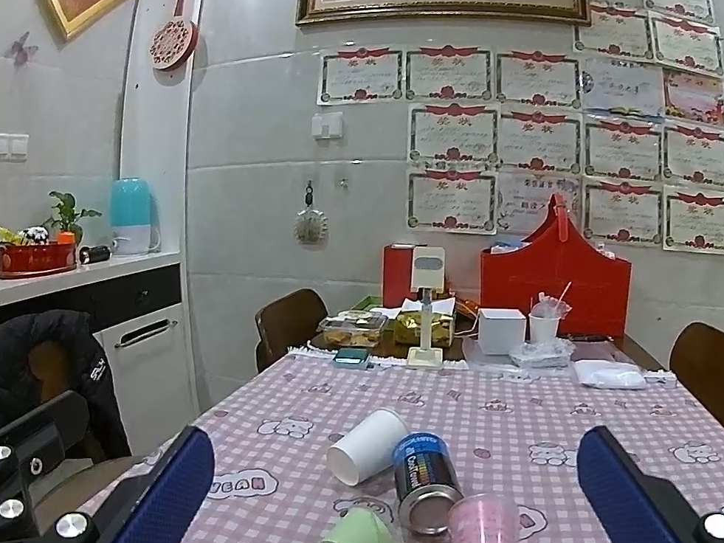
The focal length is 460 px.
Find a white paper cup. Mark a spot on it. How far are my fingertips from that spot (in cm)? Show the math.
Where the fingertips would meet: at (397, 428), depth: about 12.9 cm
White paper cup: at (360, 454), depth: about 49.4 cm
Forward = object depth - fingertip depth = 49.4 - 12.9 = 36.5 cm
Right of the fingertips: about -3.8 cm
Down from the fingertips: about 13.5 cm
Straight-line distance = sqrt(forward^2 + right^2 + down^2) = sqrt(36.5^2 + (-3.8)^2 + 13.5^2) = 39.1 cm
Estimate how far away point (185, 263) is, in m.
1.599
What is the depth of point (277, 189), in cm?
147.9
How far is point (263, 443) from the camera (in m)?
0.592
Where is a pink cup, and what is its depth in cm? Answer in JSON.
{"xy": [483, 521], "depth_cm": 35.9}
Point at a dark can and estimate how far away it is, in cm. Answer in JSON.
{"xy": [426, 478], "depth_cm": 41.8}
